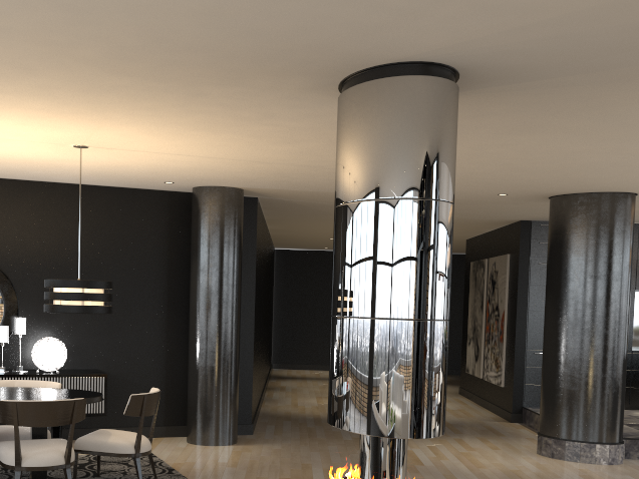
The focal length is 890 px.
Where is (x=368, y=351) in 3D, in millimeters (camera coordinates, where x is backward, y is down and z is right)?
(-4438, 562, 248)

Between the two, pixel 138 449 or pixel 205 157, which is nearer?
pixel 138 449

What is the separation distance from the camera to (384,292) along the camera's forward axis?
441 centimetres

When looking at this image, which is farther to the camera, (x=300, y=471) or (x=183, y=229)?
(x=183, y=229)

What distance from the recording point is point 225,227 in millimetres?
9330

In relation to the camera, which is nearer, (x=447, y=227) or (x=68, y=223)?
(x=447, y=227)

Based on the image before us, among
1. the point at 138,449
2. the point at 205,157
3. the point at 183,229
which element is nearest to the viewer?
the point at 138,449

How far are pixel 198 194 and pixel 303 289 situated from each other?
10.9m

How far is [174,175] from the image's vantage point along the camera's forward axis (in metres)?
8.65

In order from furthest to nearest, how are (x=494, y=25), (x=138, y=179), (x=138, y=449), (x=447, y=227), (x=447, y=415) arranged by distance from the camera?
(x=447, y=415)
(x=138, y=179)
(x=138, y=449)
(x=447, y=227)
(x=494, y=25)

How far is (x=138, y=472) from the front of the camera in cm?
676

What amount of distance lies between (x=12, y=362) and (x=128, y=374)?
1.23 meters

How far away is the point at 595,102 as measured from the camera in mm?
5251

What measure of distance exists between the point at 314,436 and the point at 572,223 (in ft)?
12.0

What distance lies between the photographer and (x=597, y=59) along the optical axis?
4372mm

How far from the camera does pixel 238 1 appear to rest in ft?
11.9

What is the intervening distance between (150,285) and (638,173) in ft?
16.5

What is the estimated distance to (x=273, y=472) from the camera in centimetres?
784

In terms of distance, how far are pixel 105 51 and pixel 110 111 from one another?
1415 mm

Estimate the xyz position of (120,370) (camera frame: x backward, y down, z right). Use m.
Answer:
(-9.47, 1.42, -2.16)

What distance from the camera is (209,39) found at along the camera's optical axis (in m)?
4.16

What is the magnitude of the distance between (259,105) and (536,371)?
771 centimetres

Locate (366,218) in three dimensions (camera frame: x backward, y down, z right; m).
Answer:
(-4.52, -0.10, 0.24)
